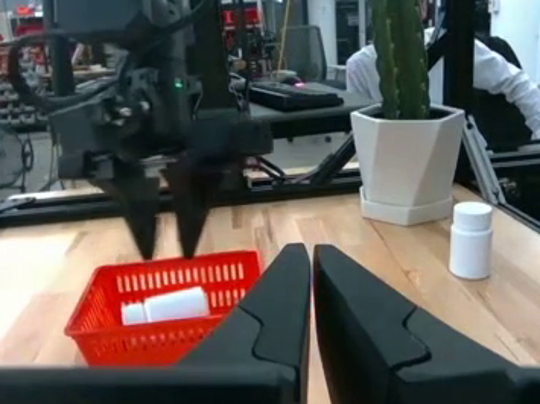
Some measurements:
Give the position of the white bottle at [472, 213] in the camera frame (x right, y forward, z up), in mm.
Answer:
(201, 479, -33)
